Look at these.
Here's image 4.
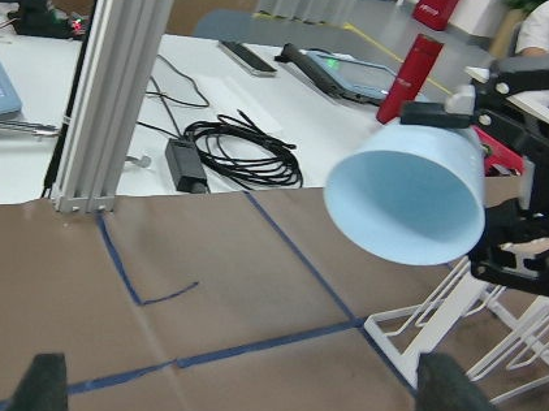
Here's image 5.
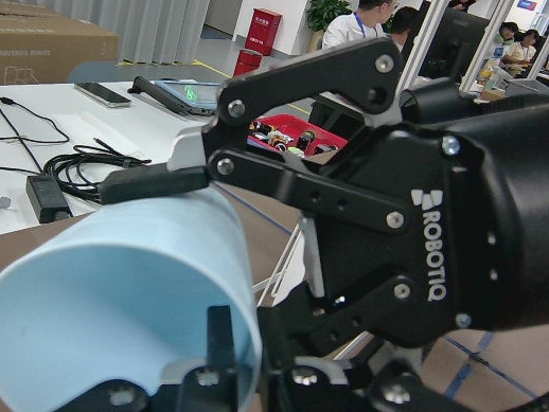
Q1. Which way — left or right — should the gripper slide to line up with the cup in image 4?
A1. right

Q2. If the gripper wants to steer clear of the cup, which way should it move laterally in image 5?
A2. right

